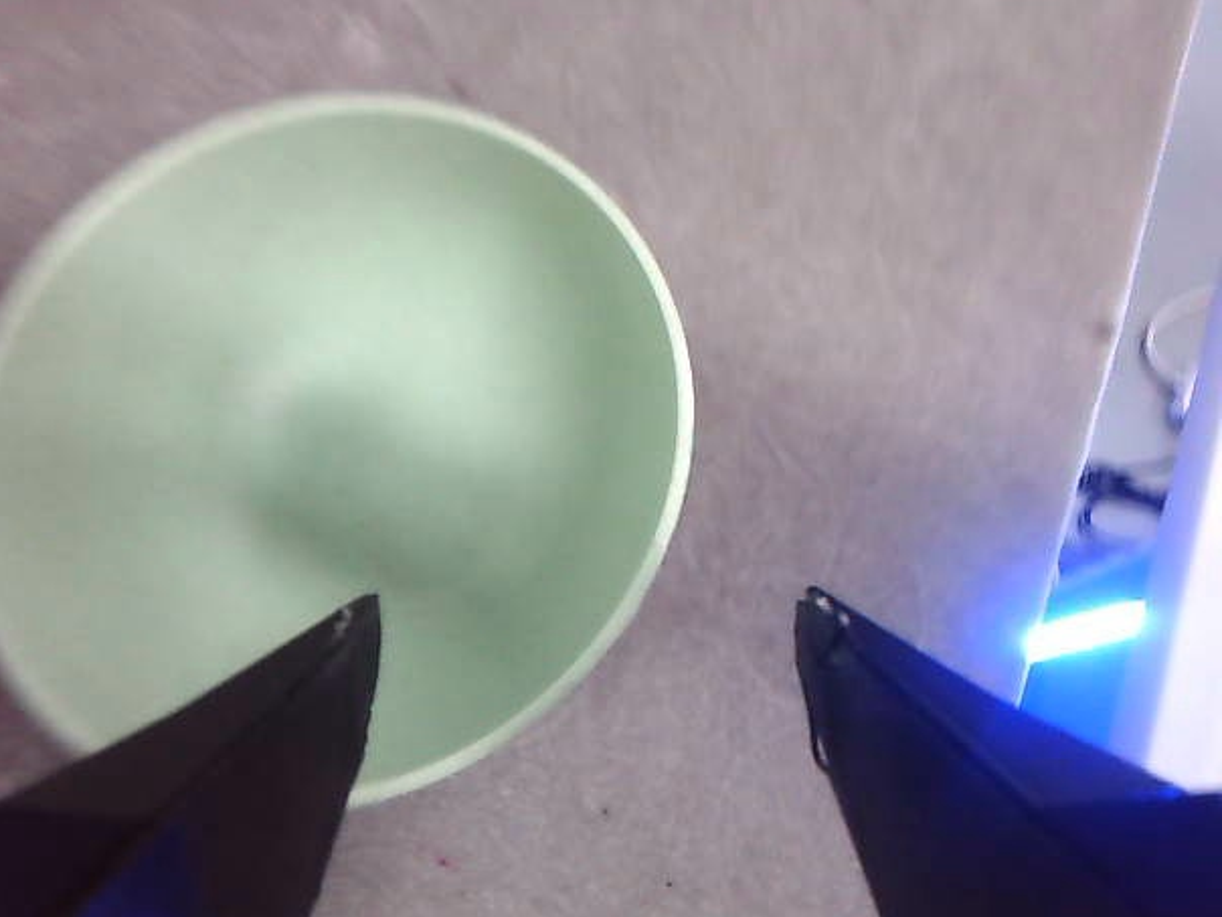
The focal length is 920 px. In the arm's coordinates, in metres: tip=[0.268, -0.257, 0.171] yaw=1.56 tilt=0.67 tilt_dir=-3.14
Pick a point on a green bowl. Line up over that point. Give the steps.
Green bowl: pixel (353, 345)
Spot straight below the gripper: (595, 682)
Gap right in the picture ≈ -0.075 m
Gap up in the picture ≈ 0.099 m
Picture right, in the arm's axes = (cos(yaw), sin(yaw)) = (cos(1.56), sin(1.56)) = (0.011, 1.000)
Picture up, in the arm's axes = (-sin(yaw), cos(yaw)) = (-1.000, 0.011)
Move = gap right × picture right + gap up × picture up = -0.075 × (0.011, 1.000) + 0.099 × (-1.000, 0.011) = (-0.100, -0.074) m
Goal = tip + move = (0.268, -0.257) + (-0.100, -0.074) = (0.168, -0.331) m
Length of the move = √((-0.100)² + (-0.074)²) = 0.124 m
Lined up before moving (within 0.02 m)? 0.124 ≥ 0.02, so no
